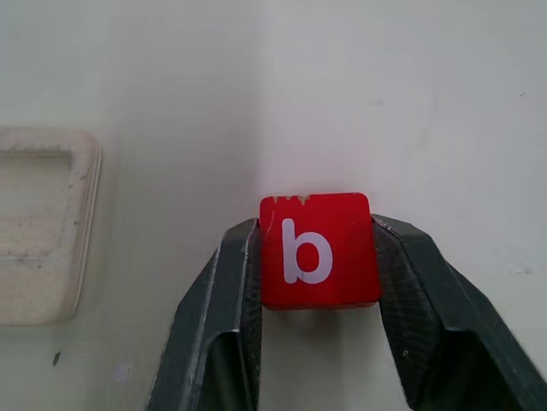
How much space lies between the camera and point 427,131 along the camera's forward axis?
0.117m

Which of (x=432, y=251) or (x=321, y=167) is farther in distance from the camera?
(x=321, y=167)

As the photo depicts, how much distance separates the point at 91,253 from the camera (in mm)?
99

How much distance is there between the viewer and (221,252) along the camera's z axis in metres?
0.077

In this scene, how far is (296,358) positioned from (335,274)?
27mm

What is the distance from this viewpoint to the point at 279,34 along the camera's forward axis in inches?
4.98

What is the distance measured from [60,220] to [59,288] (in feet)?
0.065

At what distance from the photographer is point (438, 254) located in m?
0.070

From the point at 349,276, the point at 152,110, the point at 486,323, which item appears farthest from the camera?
the point at 152,110

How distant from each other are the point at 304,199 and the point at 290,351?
4.3cm

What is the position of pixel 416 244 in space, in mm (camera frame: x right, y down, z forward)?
(32, 9, 73)

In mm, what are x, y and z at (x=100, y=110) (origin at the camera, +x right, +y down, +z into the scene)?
(-58, -33, 115)

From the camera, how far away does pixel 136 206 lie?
0.104 metres

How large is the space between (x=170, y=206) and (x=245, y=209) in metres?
0.023

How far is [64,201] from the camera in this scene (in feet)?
0.329

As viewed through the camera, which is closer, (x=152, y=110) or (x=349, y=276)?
(x=349, y=276)

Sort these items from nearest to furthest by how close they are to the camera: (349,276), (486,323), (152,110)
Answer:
(486,323) → (349,276) → (152,110)

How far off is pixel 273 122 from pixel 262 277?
55 millimetres

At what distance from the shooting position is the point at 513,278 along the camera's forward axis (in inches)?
3.99

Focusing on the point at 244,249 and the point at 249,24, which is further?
the point at 249,24

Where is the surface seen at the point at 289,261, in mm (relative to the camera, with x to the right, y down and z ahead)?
(5, 15, 90)

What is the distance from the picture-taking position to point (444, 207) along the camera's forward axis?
0.357ft

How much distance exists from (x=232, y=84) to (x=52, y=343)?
98mm
